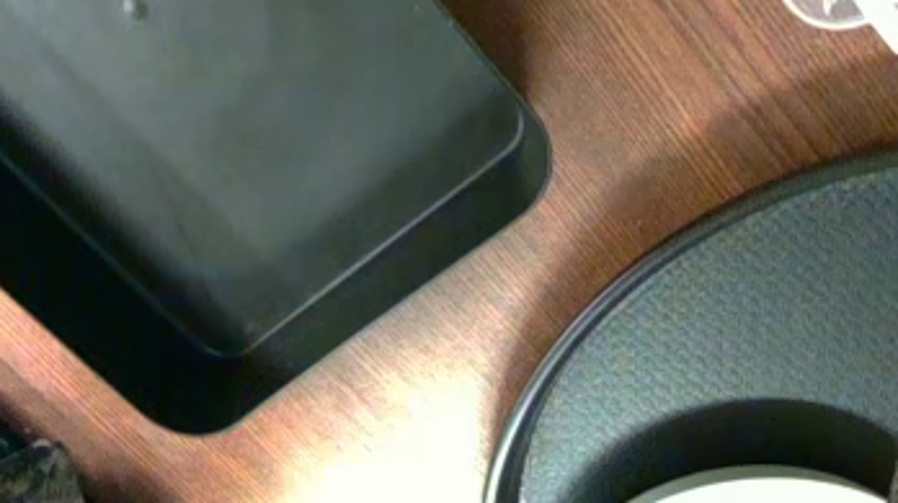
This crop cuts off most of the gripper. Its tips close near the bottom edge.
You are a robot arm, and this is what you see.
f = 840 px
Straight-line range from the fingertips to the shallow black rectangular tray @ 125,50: 25.9 centimeters.
